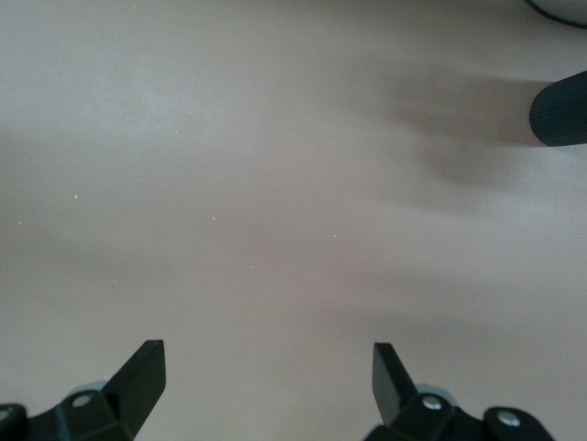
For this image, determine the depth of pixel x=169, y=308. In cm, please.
about 58.4 cm

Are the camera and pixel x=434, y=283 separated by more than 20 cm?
yep

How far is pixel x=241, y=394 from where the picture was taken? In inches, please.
about 23.8 in

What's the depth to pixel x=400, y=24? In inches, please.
about 20.7 in

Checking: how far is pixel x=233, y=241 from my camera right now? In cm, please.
about 56.9 cm

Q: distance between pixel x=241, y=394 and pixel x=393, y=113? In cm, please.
about 52.4 cm

